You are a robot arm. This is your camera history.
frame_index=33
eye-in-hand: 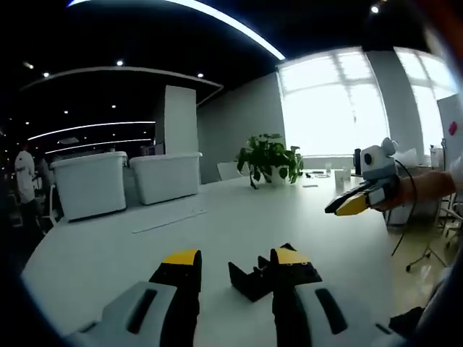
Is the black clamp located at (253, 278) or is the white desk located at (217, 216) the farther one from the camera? The white desk
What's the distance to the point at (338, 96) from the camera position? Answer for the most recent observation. 1652 millimeters
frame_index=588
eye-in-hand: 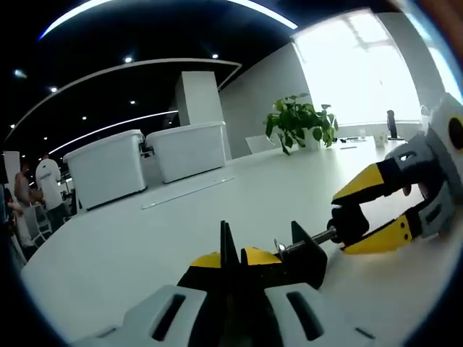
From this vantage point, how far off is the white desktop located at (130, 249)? 162 millimeters
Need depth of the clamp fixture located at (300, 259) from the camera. 84 millimeters
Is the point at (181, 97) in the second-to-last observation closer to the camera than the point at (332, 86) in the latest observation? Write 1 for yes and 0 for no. 0
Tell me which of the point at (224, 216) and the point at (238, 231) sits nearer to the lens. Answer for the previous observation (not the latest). The point at (238, 231)
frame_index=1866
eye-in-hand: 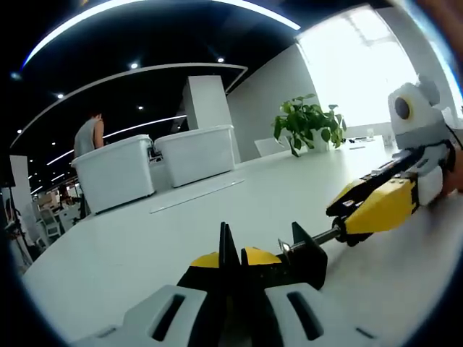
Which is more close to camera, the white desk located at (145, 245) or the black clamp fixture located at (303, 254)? The black clamp fixture
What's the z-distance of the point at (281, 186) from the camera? 343 millimeters
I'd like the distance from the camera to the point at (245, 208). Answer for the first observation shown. 580 millimeters
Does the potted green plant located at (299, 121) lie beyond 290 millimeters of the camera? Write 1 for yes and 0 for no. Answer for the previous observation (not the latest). 1
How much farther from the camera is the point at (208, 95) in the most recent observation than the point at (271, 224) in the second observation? 2594 millimeters
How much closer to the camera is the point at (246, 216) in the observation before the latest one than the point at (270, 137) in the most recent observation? 2967 millimeters
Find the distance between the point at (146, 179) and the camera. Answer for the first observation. 647 millimeters
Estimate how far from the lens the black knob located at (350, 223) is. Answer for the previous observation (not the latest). 85 millimeters
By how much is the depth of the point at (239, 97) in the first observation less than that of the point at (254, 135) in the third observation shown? 638 millimeters
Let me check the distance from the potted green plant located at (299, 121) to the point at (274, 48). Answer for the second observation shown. 2616 millimeters
